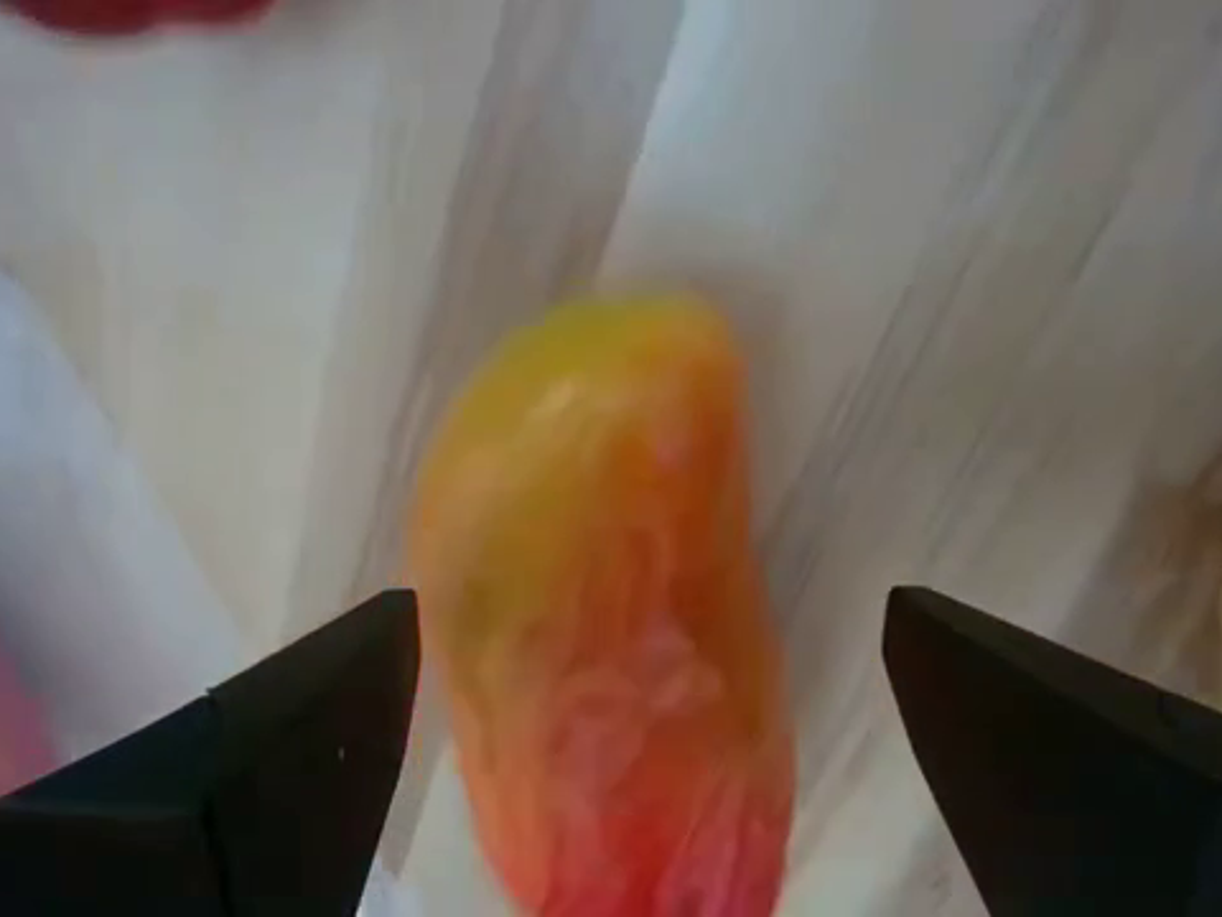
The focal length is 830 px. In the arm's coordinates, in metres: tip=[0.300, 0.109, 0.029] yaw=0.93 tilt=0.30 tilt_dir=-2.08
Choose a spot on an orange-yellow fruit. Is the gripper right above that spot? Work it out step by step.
Orange-yellow fruit: pixel (599, 612)
Spot straight below the gripper: (676, 587)
Gap right in the picture: about -0.010 m
Gap up in the picture: about -0.004 m
Picture right, in the arm's axes = (cos(yaw), sin(yaw)) = (cos(0.93), sin(0.93)) = (0.598, 0.802)
Picture up, in the arm's axes = (-sin(yaw), cos(yaw)) = (-0.802, 0.598)
Move = gap right * picture right + gap up * picture up = -0.010 * (0.598, 0.802) + (-0.004) * (-0.802, 0.598) = (-0.003, -0.010) m
New position = tip + move = (0.300, 0.109) + (-0.003, -0.010) = (0.297, 0.099) m
Distance to move = sqrt((-0.003)^2 + (-0.010)^2) = 0.010 m
Lined up (within 0.02 m)? 0.010 < 0.02, so yes
